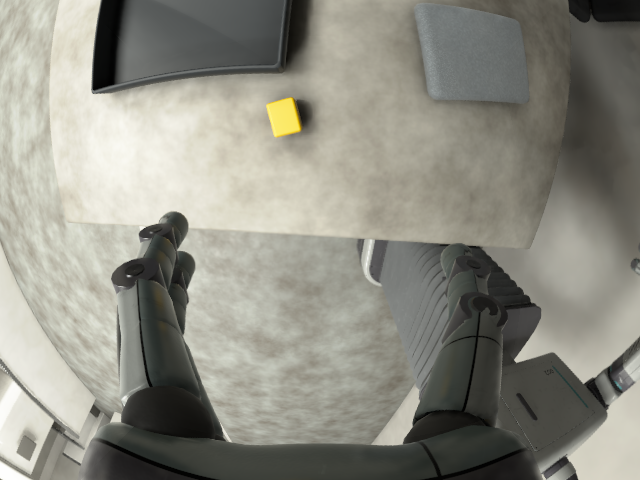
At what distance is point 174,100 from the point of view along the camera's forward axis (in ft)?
1.06

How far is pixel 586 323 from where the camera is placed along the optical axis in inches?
24.71

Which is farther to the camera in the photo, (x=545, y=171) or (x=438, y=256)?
(x=438, y=256)

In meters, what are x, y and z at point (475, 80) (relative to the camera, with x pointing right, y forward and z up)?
(0.234, 0.292, 0.240)

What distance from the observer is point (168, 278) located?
0.261ft

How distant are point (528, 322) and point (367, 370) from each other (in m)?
1.74

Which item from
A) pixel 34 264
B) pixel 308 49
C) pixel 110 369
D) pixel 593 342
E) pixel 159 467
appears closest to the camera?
pixel 159 467

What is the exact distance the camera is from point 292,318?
66.29 inches

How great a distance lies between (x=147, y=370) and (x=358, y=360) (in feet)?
7.05

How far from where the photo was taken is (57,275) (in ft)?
4.94

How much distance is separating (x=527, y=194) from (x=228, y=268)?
1474 mm

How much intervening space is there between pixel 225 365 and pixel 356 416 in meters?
1.64

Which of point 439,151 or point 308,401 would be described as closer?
point 439,151

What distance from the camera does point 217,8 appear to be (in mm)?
254

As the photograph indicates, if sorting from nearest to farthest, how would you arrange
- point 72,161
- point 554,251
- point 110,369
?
point 72,161
point 554,251
point 110,369

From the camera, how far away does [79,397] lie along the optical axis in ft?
7.56

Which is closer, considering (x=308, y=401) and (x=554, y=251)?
(x=554, y=251)

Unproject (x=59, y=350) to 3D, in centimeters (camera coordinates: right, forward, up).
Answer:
(-370.5, 211.6, -157.2)

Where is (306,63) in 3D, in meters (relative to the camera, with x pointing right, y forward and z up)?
(-0.019, 0.312, 0.251)

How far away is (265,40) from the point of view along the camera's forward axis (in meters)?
0.29

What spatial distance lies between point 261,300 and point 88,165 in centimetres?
136.3

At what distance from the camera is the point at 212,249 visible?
1423mm

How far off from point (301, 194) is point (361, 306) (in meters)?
1.38
